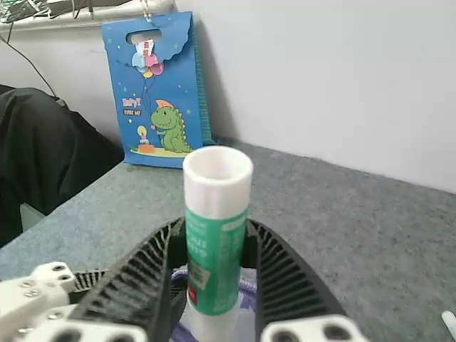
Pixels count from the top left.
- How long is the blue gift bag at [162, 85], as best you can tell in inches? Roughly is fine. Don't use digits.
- eleven inches
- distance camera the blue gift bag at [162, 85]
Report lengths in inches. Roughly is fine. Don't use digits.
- twenty-three inches
